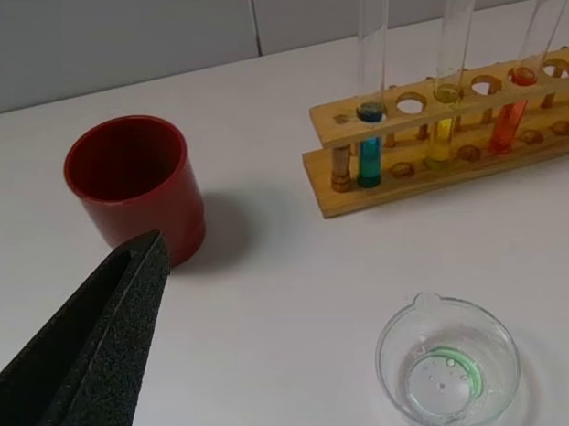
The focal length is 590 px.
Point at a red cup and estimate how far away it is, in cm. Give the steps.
Pixel: (129, 170)
Endpoints: (100, 124), (190, 255)
Span in the image = sqrt((190 - 100)**2 + (255 - 124)**2) = 159 px
True span ~ 11.1 cm
Depth = focal length * true span / span in the image = 590 * 11.1 / 159 = 41.2 cm
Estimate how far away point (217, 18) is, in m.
0.55
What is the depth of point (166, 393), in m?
0.40
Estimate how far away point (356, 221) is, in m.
0.47
